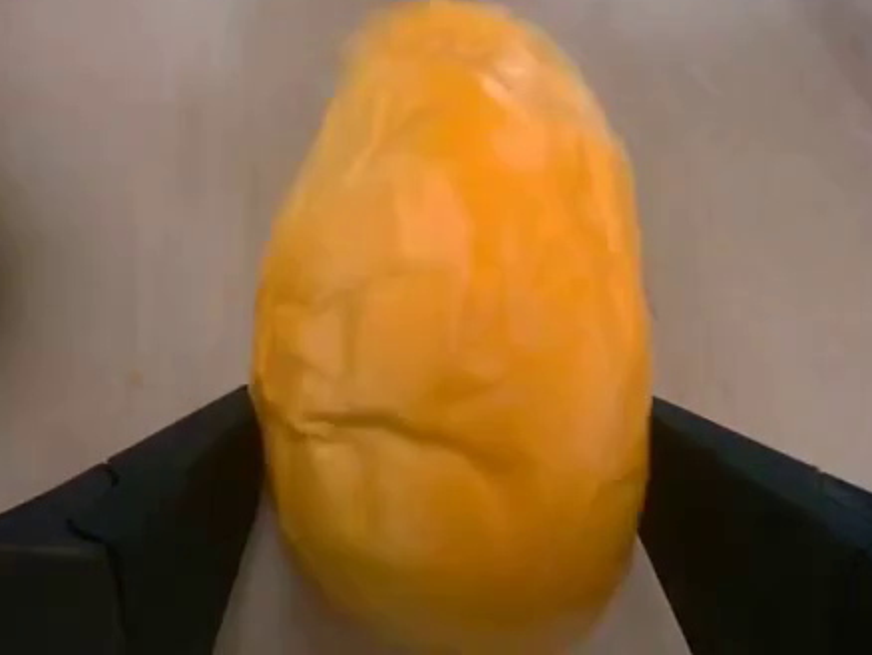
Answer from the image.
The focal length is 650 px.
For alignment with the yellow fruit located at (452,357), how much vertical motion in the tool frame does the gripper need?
21 mm up.
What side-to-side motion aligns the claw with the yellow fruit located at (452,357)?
3 mm to the left.
